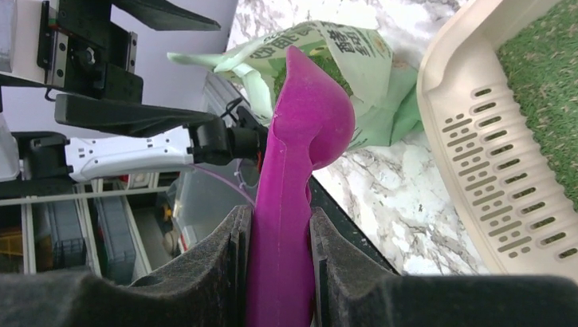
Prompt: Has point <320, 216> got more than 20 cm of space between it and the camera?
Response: No.

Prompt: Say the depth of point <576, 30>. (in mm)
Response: In camera coordinates, point <576, 30> has a depth of 274 mm.

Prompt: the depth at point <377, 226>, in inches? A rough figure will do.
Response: From the lens, point <377, 226> is about 19 in away.

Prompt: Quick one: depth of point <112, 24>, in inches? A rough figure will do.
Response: Looking through the camera, point <112, 24> is about 13 in away.

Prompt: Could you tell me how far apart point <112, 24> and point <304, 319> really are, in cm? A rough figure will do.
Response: Taking depth into account, point <112, 24> and point <304, 319> are 32 cm apart.

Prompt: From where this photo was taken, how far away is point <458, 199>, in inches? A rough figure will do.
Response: From where the picture was taken, point <458, 199> is about 12 in away.

